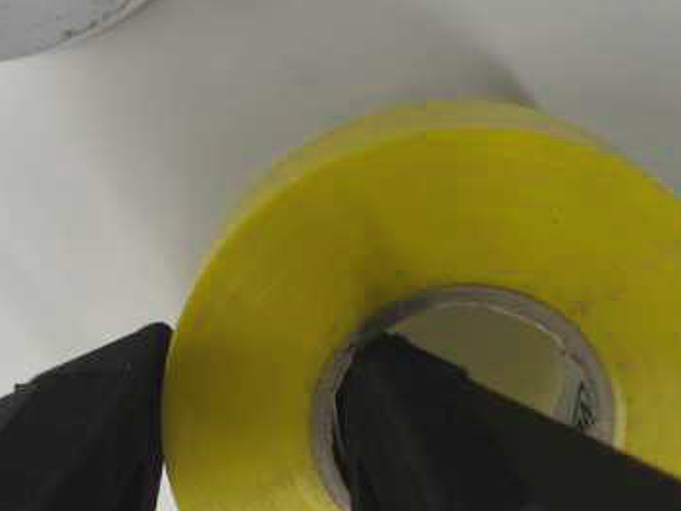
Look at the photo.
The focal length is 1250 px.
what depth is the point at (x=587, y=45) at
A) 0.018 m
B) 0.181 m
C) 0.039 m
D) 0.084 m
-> B
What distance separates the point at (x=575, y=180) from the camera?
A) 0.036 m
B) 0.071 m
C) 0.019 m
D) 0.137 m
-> D
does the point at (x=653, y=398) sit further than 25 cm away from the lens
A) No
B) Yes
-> A
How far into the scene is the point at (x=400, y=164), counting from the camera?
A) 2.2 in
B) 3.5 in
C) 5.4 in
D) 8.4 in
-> C
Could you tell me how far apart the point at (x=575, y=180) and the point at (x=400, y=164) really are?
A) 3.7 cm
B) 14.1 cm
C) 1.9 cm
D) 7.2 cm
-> C
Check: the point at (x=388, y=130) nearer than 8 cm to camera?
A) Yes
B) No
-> B
